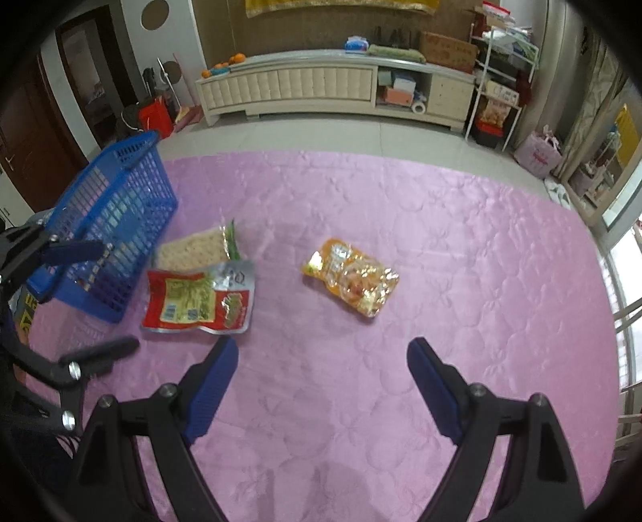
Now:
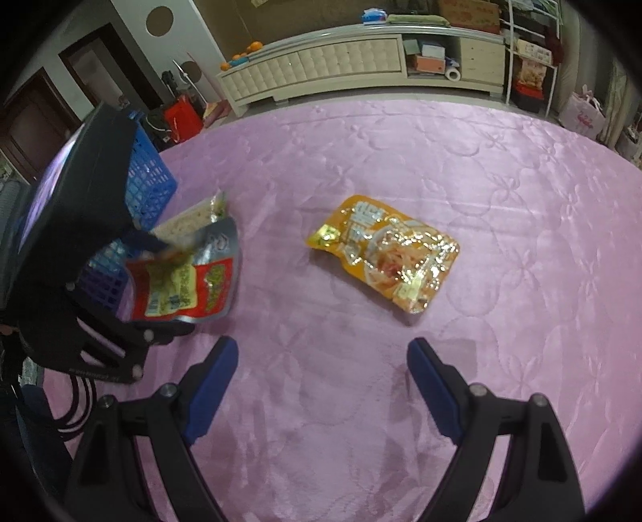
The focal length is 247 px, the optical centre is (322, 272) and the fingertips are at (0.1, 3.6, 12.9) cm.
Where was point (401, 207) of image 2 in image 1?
[363, 249]
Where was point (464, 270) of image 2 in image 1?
[401, 292]
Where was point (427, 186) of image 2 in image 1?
[381, 235]
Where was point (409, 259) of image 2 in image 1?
[367, 284]
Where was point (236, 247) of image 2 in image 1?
[252, 283]
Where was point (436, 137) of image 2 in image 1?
[393, 195]
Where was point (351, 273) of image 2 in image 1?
[331, 292]
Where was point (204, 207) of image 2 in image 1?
[215, 233]
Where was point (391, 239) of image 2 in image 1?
[356, 272]
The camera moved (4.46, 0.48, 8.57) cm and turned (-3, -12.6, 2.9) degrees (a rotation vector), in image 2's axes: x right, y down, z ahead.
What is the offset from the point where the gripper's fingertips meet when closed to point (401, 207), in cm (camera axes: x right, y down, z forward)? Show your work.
In image 1: (363, 249)
Lens distortion: too large to triangulate
Depth ≈ 16.8 cm
Right of the camera ≈ 5.7 cm
Down from the camera ≈ -4.7 cm
From the fingertips = (right, down, depth) − fingertips = (5.7, -4.7, 16.8) − (0.1, 3.6, 12.9) = (5.6, -8.3, 3.9) cm
Between the fingers? no
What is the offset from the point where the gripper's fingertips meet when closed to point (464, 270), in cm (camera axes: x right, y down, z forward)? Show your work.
In image 1: (401, 292)
Lens distortion: too large to triangulate
Depth ≈ 13.5 cm
Right of the camera ≈ 8.8 cm
Down from the camera ≈ -0.1 cm
From the fingertips = (right, down, depth) − fingertips = (8.8, -0.1, 13.5) − (0.1, 3.6, 12.9) = (8.7, -3.7, 0.6) cm
Between the fingers? no
